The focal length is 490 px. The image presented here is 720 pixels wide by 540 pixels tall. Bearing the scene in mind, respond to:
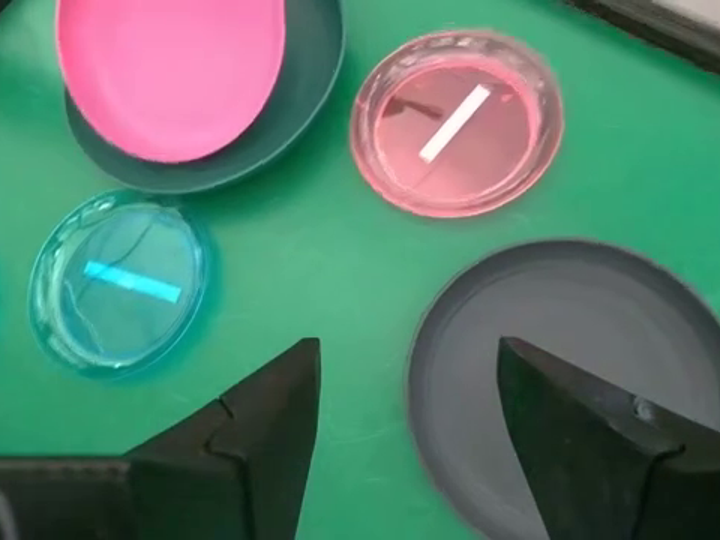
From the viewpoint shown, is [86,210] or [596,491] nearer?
[596,491]

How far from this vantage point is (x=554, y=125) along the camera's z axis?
355 mm

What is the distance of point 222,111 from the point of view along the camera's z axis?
394 millimetres

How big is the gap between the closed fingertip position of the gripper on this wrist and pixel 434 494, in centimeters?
24.4

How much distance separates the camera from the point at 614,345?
12.42 inches

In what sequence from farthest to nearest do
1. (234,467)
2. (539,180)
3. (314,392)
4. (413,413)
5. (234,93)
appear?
(234,93) > (539,180) > (413,413) > (314,392) > (234,467)

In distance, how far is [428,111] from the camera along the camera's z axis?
15.25 inches

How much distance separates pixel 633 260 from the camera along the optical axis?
312 millimetres

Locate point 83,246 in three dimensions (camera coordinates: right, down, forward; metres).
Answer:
(-0.234, -0.020, 0.408)

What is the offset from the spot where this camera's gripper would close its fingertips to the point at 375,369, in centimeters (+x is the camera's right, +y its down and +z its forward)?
(0.0, 5.1, 23.4)

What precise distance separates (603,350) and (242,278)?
26.5 cm

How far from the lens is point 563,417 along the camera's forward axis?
0.08m

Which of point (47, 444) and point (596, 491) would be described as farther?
point (47, 444)

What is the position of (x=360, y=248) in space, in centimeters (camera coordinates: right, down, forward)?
(0.0, -1.6, 37.0)

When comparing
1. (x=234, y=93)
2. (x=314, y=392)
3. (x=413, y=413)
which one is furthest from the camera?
(x=234, y=93)

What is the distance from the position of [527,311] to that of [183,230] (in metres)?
0.27

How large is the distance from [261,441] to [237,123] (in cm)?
35.5

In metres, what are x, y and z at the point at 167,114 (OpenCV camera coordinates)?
(-0.159, -0.128, 0.400)

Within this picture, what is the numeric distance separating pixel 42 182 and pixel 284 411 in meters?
0.47

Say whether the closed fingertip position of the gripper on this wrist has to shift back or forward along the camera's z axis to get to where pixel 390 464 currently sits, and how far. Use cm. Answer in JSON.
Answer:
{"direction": "forward", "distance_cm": 21.4}

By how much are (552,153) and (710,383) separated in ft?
0.59

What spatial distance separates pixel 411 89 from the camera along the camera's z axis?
0.39 metres

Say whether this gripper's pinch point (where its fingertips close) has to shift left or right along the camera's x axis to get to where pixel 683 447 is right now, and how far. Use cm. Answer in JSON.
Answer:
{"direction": "right", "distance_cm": 2.9}

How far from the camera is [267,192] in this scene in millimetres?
398

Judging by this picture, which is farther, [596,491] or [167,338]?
[167,338]

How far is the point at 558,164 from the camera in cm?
36.0

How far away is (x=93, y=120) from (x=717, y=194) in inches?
18.56
